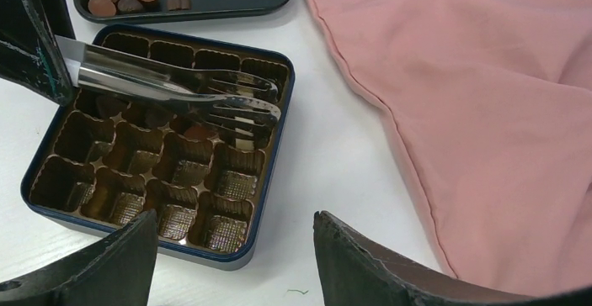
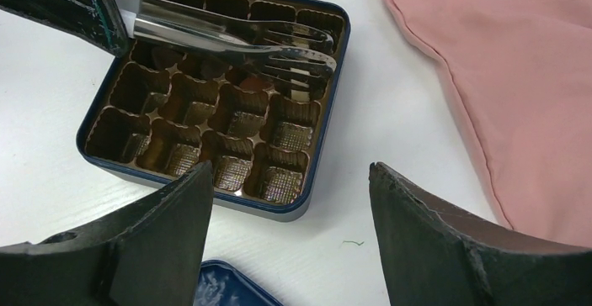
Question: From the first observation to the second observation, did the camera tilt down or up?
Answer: down

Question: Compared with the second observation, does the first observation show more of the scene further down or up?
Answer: up

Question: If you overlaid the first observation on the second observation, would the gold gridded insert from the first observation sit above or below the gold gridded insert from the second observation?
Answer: below

